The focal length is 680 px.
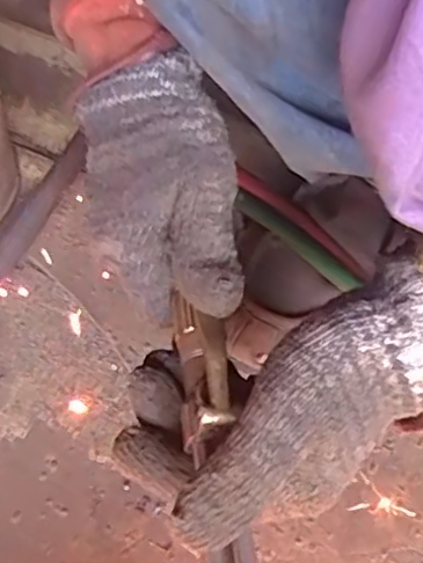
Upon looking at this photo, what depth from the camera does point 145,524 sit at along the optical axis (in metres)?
0.429

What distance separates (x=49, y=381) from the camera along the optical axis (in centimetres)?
48.2

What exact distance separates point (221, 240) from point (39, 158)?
318 millimetres

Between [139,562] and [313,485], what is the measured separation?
185 mm

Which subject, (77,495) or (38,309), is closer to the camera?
(77,495)

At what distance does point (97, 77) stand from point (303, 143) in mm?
108

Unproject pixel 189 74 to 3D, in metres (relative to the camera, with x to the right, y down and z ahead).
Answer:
(-0.012, -0.104, 0.362)

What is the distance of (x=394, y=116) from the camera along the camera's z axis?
0.226m

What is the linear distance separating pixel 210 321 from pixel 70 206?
279mm

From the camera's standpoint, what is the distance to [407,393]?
28.1cm

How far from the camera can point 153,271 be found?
1.127ft

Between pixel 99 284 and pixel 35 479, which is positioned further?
pixel 99 284

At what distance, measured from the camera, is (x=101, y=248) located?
35.1 cm

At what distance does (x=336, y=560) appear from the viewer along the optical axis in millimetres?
413

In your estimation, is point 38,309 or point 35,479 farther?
point 38,309

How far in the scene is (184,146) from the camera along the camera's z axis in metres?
0.338

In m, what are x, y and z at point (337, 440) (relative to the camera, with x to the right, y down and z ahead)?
(0.050, 0.064, 0.267)

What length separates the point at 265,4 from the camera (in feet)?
0.864

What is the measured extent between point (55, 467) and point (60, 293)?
0.139 meters

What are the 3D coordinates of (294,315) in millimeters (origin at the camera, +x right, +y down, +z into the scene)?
(55, 24, 457)

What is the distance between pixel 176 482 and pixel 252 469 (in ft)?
0.190
